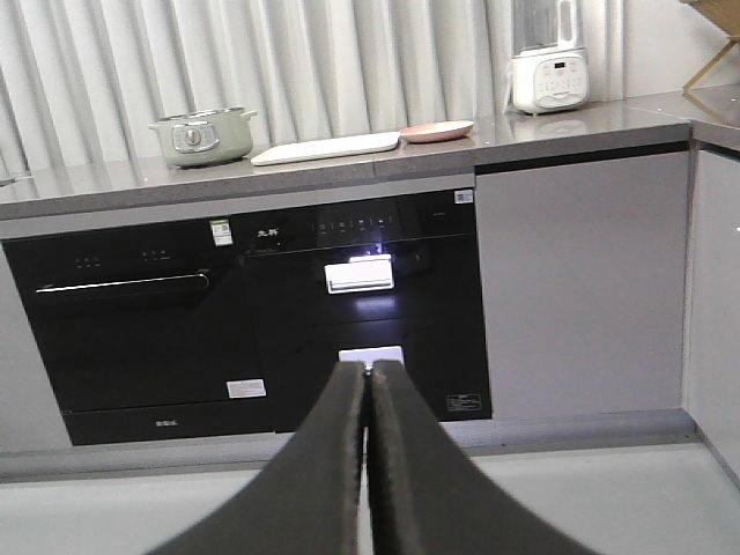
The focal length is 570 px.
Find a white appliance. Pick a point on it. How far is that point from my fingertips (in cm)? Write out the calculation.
Where the fingertips would meet: at (367, 403), depth ≈ 12.0 cm
White appliance: at (548, 64), depth ≈ 159.7 cm
Forward = object depth − fingertip depth = 159.7 − 12.0 = 147.7 cm
Right of the fingertips ≈ 50.2 cm
Down from the fingertips ≈ -57.5 cm
Total distance = √(forward² + right² + down²) = √(147.7² + 50.2² + (-57.5)²) = 166.3 cm
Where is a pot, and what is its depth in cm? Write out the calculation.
Pixel: (204, 138)
Edge pixels: (160, 145), (248, 130)
Size in the image = √((248 − 160)² + (145 − 130)²) = 89 px
True size ≈ 23.6 cm
Depth = focal length × true size ÷ size in the image = 570 × 23.6 ÷ 89 = 151.1 cm
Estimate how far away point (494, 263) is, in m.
1.372
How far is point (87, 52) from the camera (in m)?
1.906
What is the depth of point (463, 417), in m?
1.533
